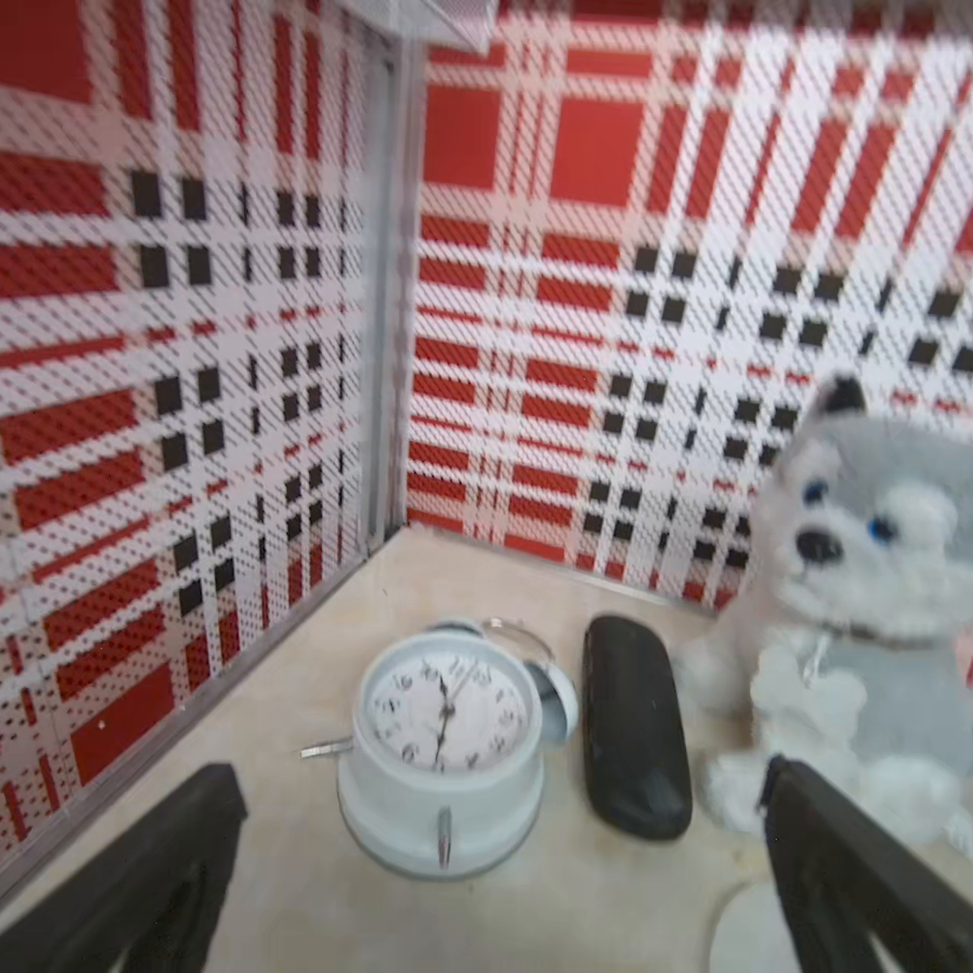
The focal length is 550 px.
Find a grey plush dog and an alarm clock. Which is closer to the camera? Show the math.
Grey plush dog: pixel (893, 518), depth: about 25.6 cm
Alarm clock: pixel (460, 711), depth: about 30.4 cm
Comparison: 25.6 < 30.4
Answer: grey plush dog
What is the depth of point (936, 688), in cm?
28.8
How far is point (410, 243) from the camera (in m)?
0.487
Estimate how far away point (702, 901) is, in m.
0.275
